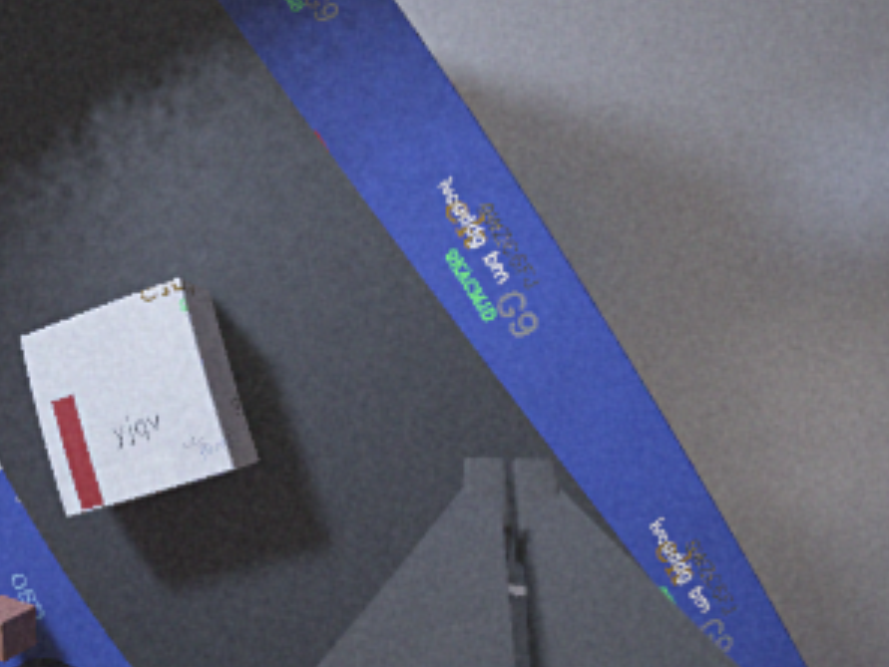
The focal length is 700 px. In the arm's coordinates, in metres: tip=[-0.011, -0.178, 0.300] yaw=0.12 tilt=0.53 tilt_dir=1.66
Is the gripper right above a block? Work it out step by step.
Block: at (1, 626)
Going straight down, the gripper lands at: (465, 420)
Error right in the image ≈ -0.255 m
Error up in the image ≈ -0.135 m
Image right, in the arm's axes = (cos(yaw), sin(yaw)) = (cos(0.12), sin(0.12)) = (0.993, 0.120)
Image up, in the arm's axes = (-sin(yaw), cos(yaw)) = (-0.120, 0.993)
Move = error right · image right + error up · image up = -0.255 · (0.993, 0.120) + (-0.135) · (-0.120, 0.993) = (-0.237, -0.165) m
New position = tip + move = (-0.011, -0.178) + (-0.237, -0.165) = (-0.248, -0.343) m
Distance to move = √((-0.237)² + (-0.165)²) = 0.289 m
Lined up (within 0.02 m)? 0.289 ≥ 0.02, so no
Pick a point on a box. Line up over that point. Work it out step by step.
Box: at (136, 399)
Going straight down, the gripper lands at: (465, 420)
Error right in the image ≈ -0.163 m
Error up in the image ≈ 0.003 m
Image right, in the arm's axes = (cos(yaw), sin(yaw)) = (cos(0.12), sin(0.12)) = (0.993, 0.120)
Image up, in the arm's axes = (-sin(yaw), cos(yaw)) = (-0.120, 0.993)
Move = error right · image right + error up · image up = -0.163 · (0.993, 0.120) + 0.003 · (-0.120, 0.993) = (-0.162, -0.017) m
New position = tip + move = (-0.011, -0.178) + (-0.162, -0.017) = (-0.173, -0.195) m
Distance to move = √((-0.162)² + (-0.017)²) = 0.163 m
Already lined up (within 0.02 m)? 0.163 ≥ 0.02, so no
